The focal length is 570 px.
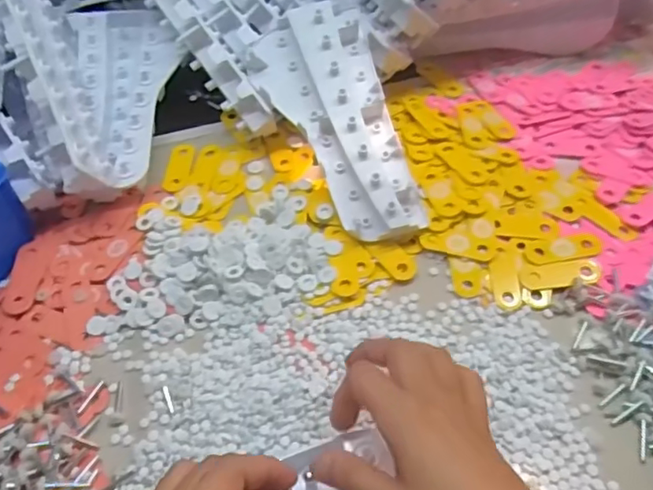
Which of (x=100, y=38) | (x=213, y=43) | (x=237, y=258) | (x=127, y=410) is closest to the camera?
(x=127, y=410)

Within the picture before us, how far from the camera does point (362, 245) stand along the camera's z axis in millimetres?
488

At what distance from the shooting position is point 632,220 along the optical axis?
504mm

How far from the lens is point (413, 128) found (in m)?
0.571

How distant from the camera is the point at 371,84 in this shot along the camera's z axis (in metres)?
0.524

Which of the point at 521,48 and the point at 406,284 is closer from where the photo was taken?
the point at 406,284

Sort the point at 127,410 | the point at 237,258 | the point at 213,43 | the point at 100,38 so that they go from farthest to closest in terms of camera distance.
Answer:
the point at 100,38
the point at 213,43
the point at 237,258
the point at 127,410

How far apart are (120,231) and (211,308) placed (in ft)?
0.393

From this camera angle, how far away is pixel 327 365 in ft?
1.417

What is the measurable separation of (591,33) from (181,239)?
1.583ft

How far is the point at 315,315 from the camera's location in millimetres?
459

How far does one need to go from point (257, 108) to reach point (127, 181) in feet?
0.448

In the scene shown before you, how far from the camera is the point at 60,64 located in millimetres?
522

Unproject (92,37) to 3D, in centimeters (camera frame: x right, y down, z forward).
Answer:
(-24.1, -21.4, 59.2)

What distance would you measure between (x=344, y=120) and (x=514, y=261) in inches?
7.39

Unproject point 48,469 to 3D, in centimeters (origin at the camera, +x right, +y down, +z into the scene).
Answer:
(-18.6, 15.0, 38.5)

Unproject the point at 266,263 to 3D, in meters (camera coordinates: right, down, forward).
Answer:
(-0.050, 0.015, 0.474)

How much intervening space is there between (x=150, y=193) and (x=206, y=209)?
59mm

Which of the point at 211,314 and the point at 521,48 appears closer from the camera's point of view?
the point at 211,314

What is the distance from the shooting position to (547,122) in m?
0.574

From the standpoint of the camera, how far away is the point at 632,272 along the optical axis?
1.542 feet

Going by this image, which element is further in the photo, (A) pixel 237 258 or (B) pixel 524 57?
(B) pixel 524 57

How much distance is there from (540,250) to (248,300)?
0.248 meters
